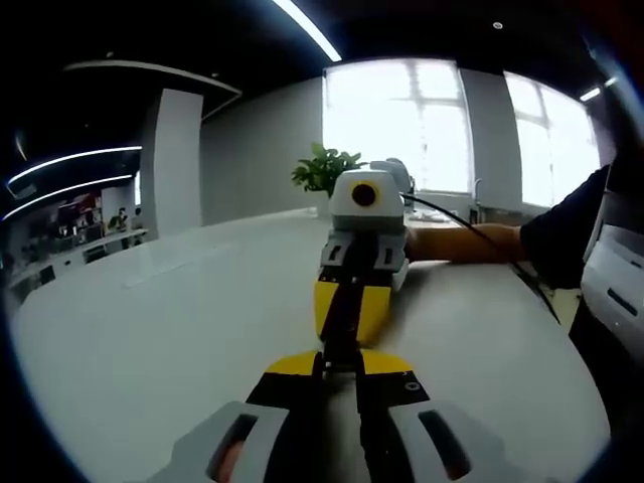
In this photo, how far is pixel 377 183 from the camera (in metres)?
0.201

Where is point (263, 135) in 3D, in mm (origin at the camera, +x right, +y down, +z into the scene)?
(-1022, -1775, 2750)

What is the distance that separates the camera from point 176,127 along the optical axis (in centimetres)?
210.2

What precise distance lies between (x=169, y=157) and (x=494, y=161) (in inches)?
162.39

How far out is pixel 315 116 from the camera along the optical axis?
7.876 feet

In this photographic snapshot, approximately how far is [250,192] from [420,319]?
11.111 ft

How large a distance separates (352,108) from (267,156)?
140.3 cm

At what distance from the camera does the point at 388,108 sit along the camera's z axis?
6.863 ft

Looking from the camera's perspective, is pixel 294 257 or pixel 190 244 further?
pixel 190 244

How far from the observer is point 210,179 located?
339.6 cm

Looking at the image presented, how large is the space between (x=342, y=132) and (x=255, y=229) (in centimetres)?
225.9

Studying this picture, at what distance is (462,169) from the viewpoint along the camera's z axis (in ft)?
6.506

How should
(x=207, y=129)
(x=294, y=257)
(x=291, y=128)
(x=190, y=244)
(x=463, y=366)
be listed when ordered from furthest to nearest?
(x=207, y=129) > (x=291, y=128) > (x=190, y=244) > (x=294, y=257) > (x=463, y=366)

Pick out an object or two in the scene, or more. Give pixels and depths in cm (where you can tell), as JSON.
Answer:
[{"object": "black plastic buckle", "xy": [342, 324]}, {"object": "white table", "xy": [151, 332]}, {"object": "potted plant", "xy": [324, 166], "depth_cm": 94.4}]

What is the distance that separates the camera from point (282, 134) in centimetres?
263.6

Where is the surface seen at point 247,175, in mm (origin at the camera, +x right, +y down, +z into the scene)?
(-1330, -1233, 3045)

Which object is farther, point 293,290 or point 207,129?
point 207,129

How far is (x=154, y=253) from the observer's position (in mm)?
470
